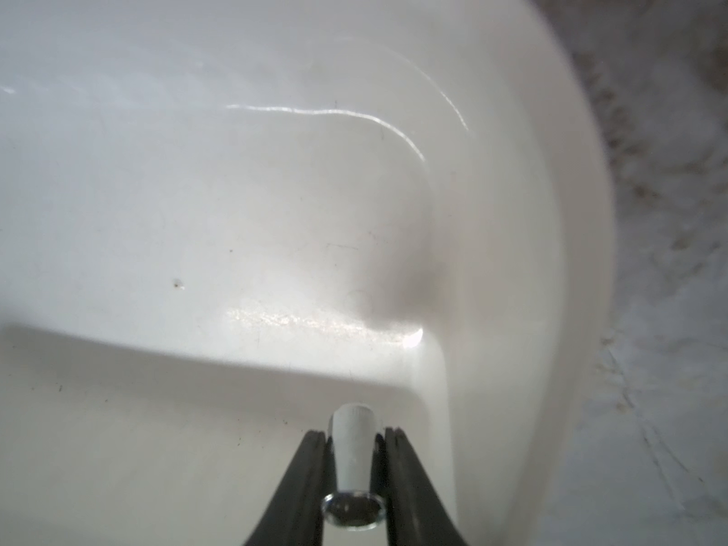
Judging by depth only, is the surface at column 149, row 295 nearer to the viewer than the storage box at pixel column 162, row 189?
No
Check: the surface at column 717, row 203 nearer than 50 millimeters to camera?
No
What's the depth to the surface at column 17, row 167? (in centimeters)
About 11.5 centimeters
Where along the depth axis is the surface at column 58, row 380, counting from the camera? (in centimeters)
About 15.8 centimeters
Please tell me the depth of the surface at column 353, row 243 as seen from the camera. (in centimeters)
About 10.9 centimeters
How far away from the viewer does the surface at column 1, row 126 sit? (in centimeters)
About 10.9 centimeters
